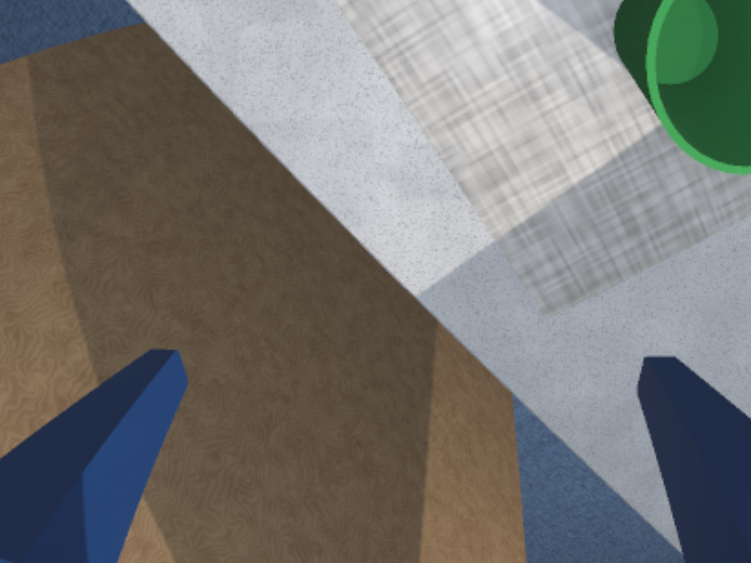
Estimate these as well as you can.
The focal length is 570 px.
For alignment with the cup, the direction of travel is right.
For alignment with point (30, 396), the direction of travel is left.
For alignment with point (487, 57), the direction of travel is right.
Only counting the approach direction, the cup is forward of the fingertip plane by 14 cm.
